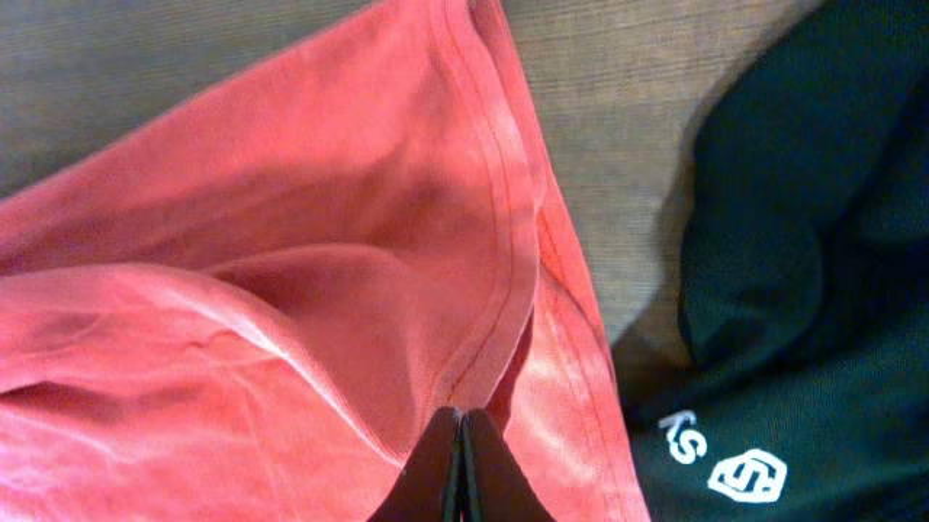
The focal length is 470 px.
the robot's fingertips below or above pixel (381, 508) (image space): above
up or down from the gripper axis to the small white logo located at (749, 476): down
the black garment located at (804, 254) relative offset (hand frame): right 11 centimeters, up 1 centimeter, forward 6 centimeters
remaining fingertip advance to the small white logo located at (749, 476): 4 centimeters
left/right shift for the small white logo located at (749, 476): right 9 centimeters
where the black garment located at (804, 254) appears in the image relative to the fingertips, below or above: above
